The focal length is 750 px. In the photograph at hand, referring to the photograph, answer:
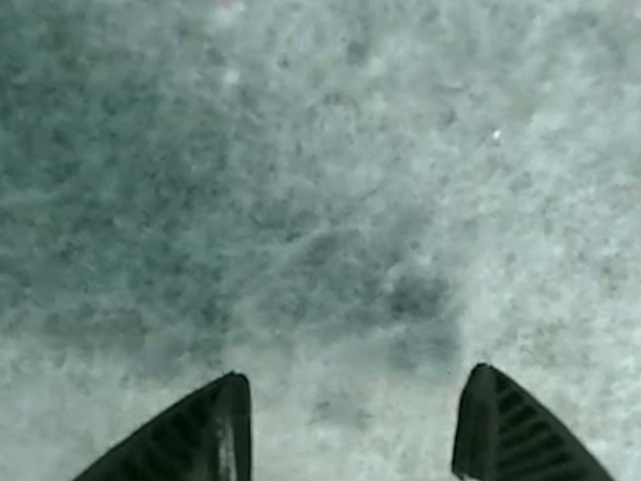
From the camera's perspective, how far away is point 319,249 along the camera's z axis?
12.3 centimetres

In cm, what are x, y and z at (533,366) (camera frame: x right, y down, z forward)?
(3.7, 2.2, 12.9)

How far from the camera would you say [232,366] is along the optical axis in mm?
128

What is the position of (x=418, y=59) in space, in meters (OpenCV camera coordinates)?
(0.015, -0.028, 0.117)

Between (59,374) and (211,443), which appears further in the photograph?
(59,374)

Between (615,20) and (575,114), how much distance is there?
15 millimetres

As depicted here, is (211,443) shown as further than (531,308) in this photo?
No

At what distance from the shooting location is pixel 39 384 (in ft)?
0.424

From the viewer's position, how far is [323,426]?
132 millimetres

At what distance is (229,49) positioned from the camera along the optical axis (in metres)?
0.116

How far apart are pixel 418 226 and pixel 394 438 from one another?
0.127 feet

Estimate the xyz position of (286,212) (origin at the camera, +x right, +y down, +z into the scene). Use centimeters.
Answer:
(-0.6, -0.4, 12.2)

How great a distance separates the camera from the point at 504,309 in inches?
4.98

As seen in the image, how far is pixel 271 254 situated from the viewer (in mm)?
123

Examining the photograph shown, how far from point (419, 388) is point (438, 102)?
49 mm

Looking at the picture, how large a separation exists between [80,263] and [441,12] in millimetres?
70

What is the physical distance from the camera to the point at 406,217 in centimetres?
12.2

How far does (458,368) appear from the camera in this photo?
129mm

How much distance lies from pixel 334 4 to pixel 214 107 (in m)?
0.024

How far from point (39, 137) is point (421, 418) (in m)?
0.079
